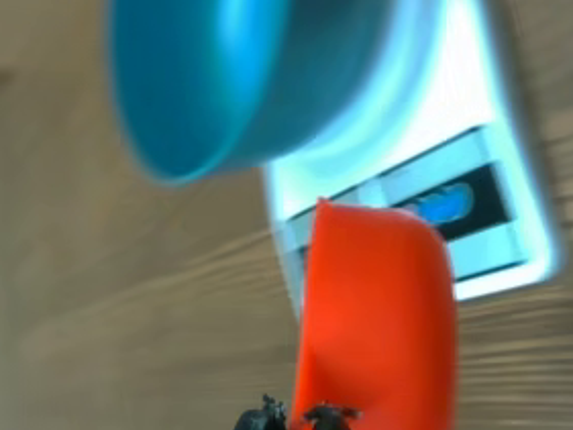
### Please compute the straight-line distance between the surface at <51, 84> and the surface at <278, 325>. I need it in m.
About 0.538 metres apart.

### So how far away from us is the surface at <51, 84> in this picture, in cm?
Roughly 80.8 centimetres from the viewpoint.

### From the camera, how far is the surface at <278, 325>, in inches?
I'd say 16.0 inches.

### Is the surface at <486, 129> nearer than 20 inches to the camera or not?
yes

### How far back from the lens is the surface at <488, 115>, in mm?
About 249 millimetres from the camera.

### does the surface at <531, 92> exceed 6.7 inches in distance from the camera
yes

